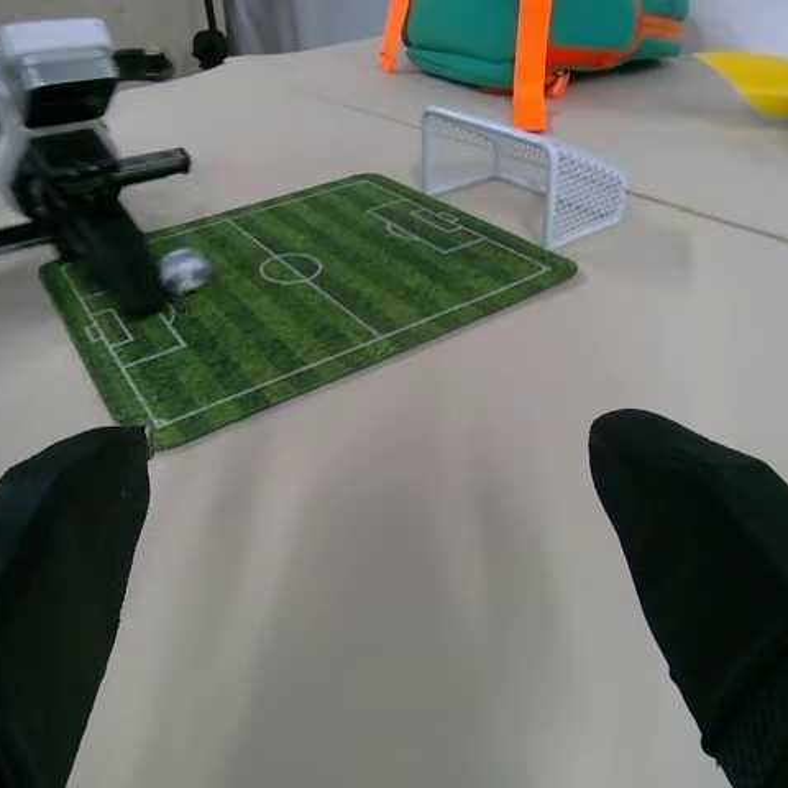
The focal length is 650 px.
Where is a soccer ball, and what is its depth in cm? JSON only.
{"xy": [186, 270], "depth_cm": 33.5}
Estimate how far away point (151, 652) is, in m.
0.173
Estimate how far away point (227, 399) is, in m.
0.262
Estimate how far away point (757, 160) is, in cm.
43.5
